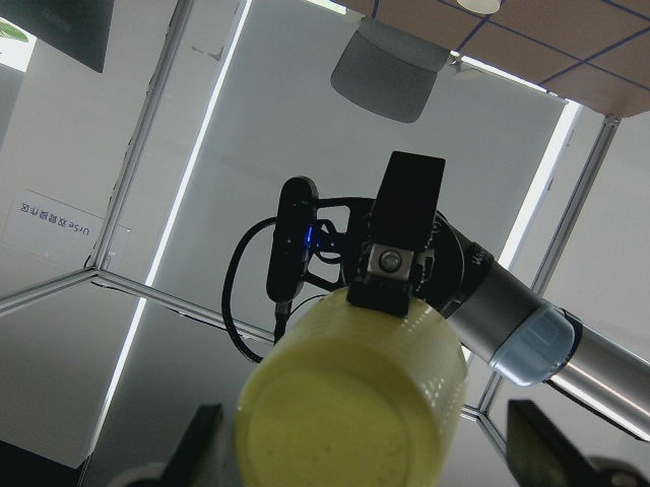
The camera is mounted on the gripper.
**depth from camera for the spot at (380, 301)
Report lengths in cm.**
16.1

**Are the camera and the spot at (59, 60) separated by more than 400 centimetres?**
Nope

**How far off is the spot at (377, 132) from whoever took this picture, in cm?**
239.8

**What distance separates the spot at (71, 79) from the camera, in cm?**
235.1

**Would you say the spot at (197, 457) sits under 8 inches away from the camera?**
Yep

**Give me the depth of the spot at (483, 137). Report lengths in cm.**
237.9

